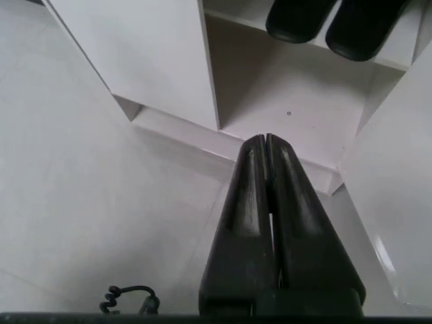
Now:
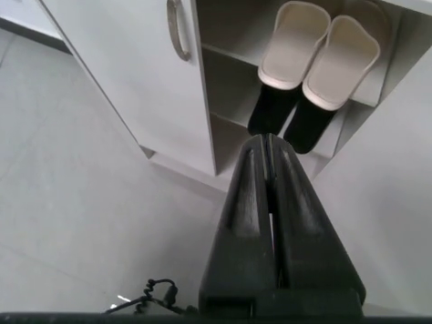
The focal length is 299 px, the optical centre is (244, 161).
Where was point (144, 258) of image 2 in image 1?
[122, 251]
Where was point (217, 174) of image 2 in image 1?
[221, 127]
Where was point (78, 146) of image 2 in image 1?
[43, 114]
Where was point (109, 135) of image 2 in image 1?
[83, 99]
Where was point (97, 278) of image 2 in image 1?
[57, 282]
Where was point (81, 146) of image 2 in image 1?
[47, 114]
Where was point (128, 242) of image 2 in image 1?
[102, 231]
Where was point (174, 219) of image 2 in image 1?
[164, 199]
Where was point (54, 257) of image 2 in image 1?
[0, 253]
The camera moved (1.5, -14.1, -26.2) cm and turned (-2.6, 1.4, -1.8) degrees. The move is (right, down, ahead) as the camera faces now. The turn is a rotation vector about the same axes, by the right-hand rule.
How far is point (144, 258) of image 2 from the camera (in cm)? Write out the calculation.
Match in image 1: (122, 251)
Lens distortion: small
With the camera's turn undone = (122, 251) rotated by (2.6, -1.4, 1.8) degrees = (112, 233)
Disparity in x = 112 - 144 = -32 px
Pixels from centre = 112 - 244 = -132 px
Depth = (focal length × move right - pixels from centre × move ahead) / disparity = (299 × 1.5 - (-132) × (-26.2)) / (-32) = (448.5 - 3458.4) / (-32) = -3009.9 / (-32) = 94.1 cm
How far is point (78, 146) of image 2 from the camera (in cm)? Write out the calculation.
Match in image 1: (43, 114)
Lens distortion: small
With the camera's turn undone = (43, 114) rotated by (2.6, -1.4, 1.8) degrees = (32, 92)
Disparity in y = 92 - 146 = -54 px
Pixels from centre = 92 - 161 = -69 px
Depth = (focal length × move down - pixels from centre × move ahead) / disparity = (299 × (-14.1) - (-69) × (-26.2)) / (-54) = (-4215.9 - 1807.8) / (-54) = -6023.7 / (-54) = 111.5 cm
